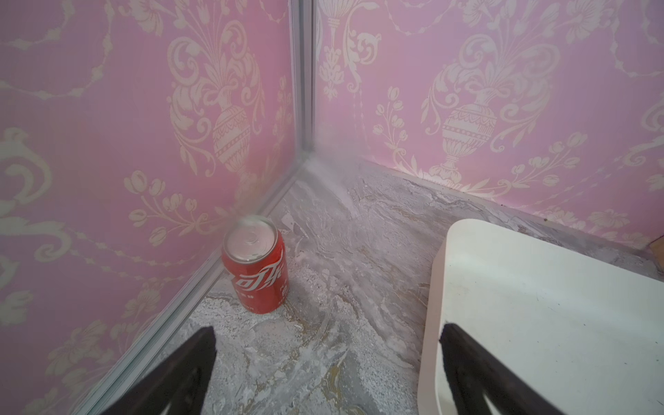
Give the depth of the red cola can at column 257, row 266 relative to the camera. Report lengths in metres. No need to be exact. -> 0.22 m.
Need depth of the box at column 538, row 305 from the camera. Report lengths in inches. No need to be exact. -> 13 in.
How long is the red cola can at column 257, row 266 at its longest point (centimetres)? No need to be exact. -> 11 cm.
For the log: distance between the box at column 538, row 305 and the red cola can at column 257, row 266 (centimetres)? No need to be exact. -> 38 cm.
